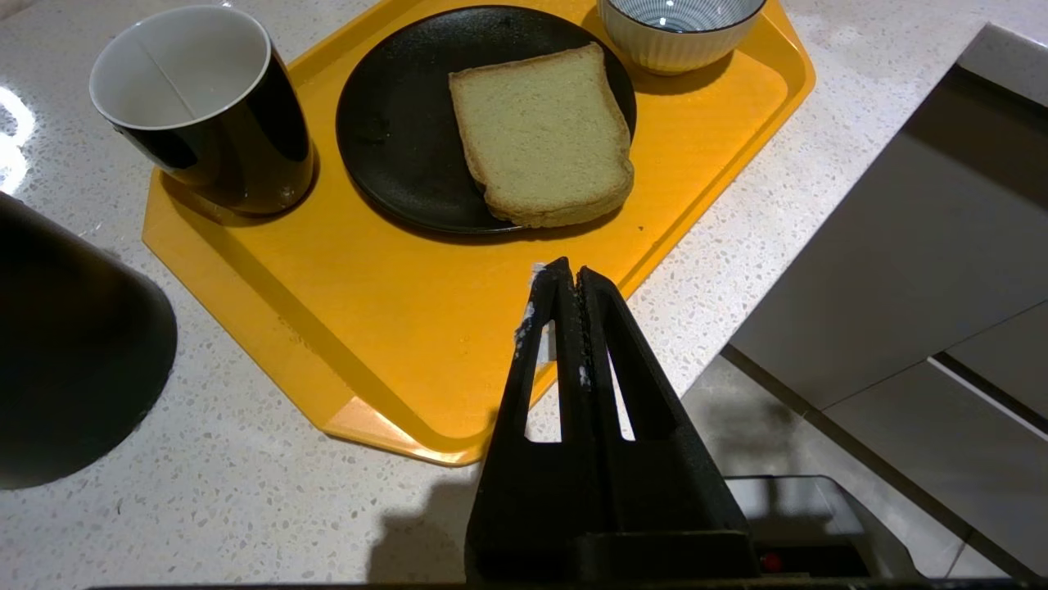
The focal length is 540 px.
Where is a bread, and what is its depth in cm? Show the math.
Location: (540, 135)
Opposite edges: (465, 159), (626, 123)
Span in pixels = sqrt((626 - 465)**2 + (159 - 123)**2) = 165 px
Actual span ~ 10.5 cm
Depth = focal length * actual span / span in pixels = 540 * 10.5 / 165 = 34.4 cm
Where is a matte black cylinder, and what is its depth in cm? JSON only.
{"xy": [66, 344], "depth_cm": 25.1}
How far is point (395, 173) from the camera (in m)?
0.35
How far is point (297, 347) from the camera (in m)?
0.29
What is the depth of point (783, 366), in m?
1.05
